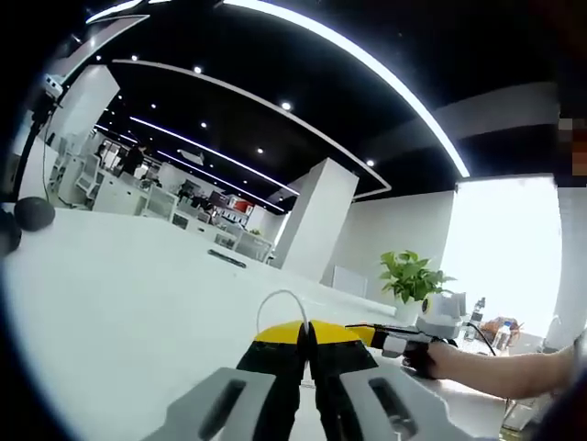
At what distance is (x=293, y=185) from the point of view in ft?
15.766

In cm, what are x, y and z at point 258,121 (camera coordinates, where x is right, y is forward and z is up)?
(-78.0, 298.3, 195.4)

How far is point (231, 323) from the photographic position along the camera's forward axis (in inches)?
8.72

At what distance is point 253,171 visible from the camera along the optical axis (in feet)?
15.868

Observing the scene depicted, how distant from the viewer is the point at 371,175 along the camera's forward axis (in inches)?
123.00

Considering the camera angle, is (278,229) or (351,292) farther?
(278,229)

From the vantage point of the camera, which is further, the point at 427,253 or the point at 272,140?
the point at 272,140

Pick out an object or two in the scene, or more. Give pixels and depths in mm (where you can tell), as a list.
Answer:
- potted green plant (413, 278): 770 mm
- white desktop (119, 294)
- thin white earphone cable (280, 291)

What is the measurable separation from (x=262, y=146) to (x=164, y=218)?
8.533ft

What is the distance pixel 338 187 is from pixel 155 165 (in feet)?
17.421

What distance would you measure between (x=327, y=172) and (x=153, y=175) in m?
5.011

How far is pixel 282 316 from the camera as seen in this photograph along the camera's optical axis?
341mm

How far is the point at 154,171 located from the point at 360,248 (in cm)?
592.5

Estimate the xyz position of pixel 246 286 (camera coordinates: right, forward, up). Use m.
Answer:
(-0.136, 0.444, -0.133)

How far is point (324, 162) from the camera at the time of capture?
310.3 centimetres

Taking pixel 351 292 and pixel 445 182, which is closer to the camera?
pixel 351 292

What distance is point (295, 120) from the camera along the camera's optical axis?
8.155 ft

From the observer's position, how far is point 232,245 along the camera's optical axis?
2.241 m
